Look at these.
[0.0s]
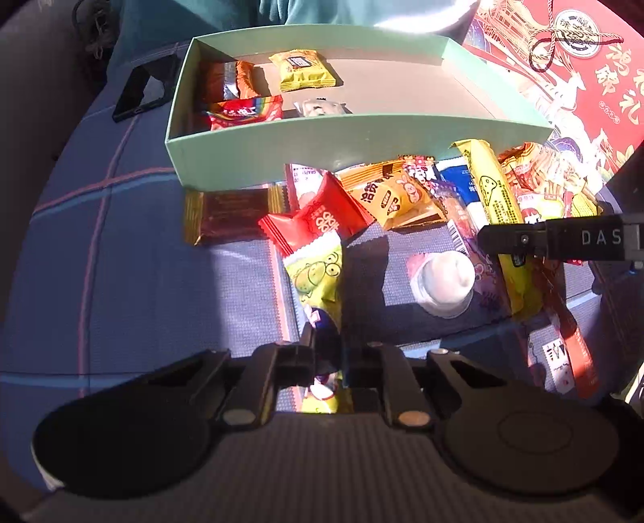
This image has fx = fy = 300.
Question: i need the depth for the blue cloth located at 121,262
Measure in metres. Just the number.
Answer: 0.184

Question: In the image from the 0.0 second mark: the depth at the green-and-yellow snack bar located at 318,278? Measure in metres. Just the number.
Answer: 0.151

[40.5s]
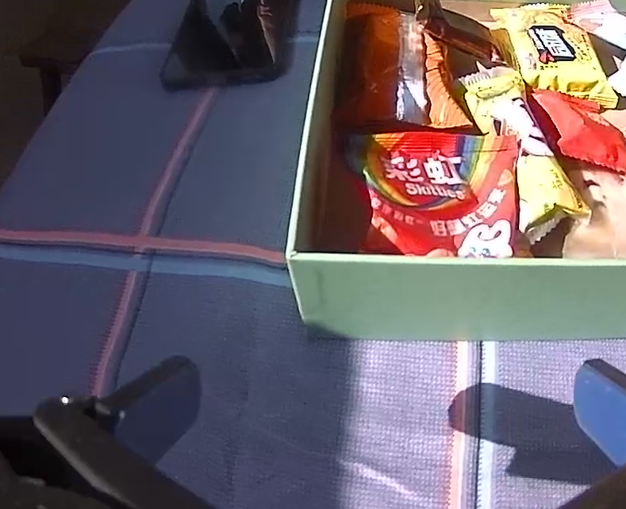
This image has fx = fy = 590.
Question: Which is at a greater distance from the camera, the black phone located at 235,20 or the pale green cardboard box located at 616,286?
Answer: black phone

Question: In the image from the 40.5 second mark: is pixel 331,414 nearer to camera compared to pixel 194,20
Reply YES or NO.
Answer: YES

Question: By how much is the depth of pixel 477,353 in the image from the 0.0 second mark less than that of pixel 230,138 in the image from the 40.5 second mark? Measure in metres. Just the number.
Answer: 0.138

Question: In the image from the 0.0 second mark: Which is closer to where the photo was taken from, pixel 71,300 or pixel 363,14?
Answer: pixel 71,300

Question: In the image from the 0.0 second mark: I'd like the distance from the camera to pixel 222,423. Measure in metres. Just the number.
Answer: 0.057

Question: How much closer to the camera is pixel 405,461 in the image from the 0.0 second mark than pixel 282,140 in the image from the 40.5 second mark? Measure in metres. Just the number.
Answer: 0.262

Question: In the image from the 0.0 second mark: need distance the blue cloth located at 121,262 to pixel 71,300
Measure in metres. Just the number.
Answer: 0.056

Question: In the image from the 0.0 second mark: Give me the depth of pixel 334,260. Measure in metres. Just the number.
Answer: 0.153

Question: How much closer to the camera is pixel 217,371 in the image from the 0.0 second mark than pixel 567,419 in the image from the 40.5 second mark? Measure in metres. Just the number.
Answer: 0.131

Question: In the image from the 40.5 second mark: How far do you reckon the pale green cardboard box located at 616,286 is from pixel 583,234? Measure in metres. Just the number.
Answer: 0.047

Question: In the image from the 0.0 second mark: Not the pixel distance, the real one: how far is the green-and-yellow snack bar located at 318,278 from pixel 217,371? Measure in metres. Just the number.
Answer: 0.081

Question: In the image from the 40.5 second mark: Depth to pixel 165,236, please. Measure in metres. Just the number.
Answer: 0.280

